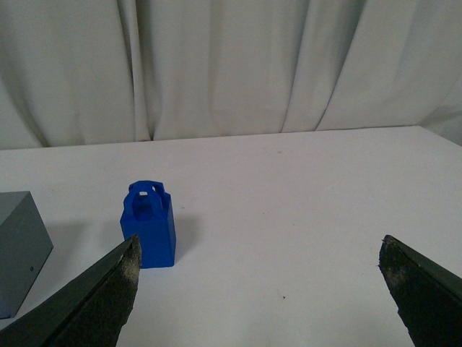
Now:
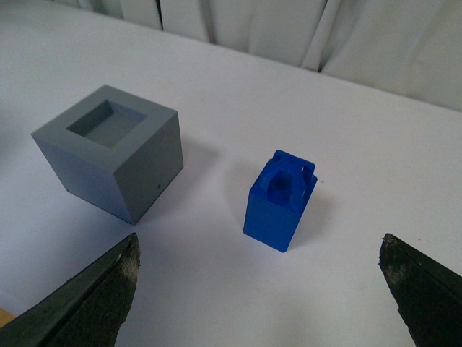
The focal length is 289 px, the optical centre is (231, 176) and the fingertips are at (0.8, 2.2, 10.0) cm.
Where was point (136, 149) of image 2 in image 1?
out of view
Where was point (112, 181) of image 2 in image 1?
out of view
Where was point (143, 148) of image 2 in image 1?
[1, 228]
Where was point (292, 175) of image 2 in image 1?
[146, 192]
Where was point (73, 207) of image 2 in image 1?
out of view
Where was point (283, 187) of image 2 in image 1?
[146, 209]
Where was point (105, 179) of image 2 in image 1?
out of view
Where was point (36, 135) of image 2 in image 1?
out of view
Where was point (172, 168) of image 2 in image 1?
[42, 248]
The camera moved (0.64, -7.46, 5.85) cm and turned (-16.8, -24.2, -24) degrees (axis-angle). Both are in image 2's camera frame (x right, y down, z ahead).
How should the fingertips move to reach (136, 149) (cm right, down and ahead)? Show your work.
Match in image 1: out of view, so can't triangulate
Depth ≈ 23.8 cm
Right of the camera = (x - centre x) * depth / focal length = (136 - 231) * 23.8 / 289 = -7.8 cm
Down from the camera = (y - centre y) * depth / focal length = (149 - 176) * 23.8 / 289 = -2.2 cm
From the fingertips = (right, down, depth) - fingertips = (-7.8, -2.2, 23.8) - (0.8, 2.2, 10.0) = (-8.6, -4.4, 13.8) cm
Is that point where the fingertips would close? no
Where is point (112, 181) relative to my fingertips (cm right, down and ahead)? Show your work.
Match in image 1: out of view, so can't triangulate
Depth ≈ 23.2 cm
Right of the camera = (x - centre x) * depth / focal length = (112 - 231) * 23.2 / 289 = -9.6 cm
Down from the camera = (y - centre y) * depth / focal length = (181 - 176) * 23.2 / 289 = 0.4 cm
From the fingertips = (right, down, depth) - fingertips = (-9.6, 0.4, 23.2) - (0.8, 2.2, 10.0) = (-10.4, -1.8, 13.2) cm
Is that point where the fingertips would close? no
